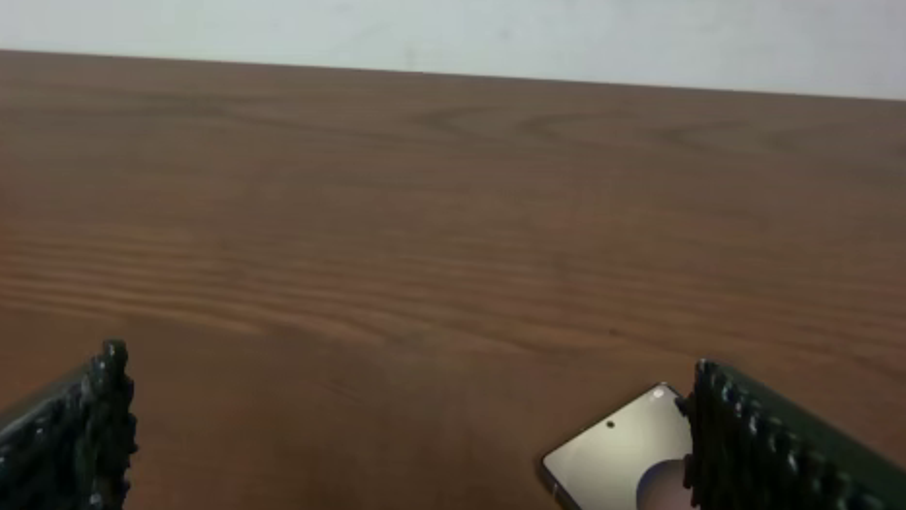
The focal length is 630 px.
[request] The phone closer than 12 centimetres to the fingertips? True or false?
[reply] False.
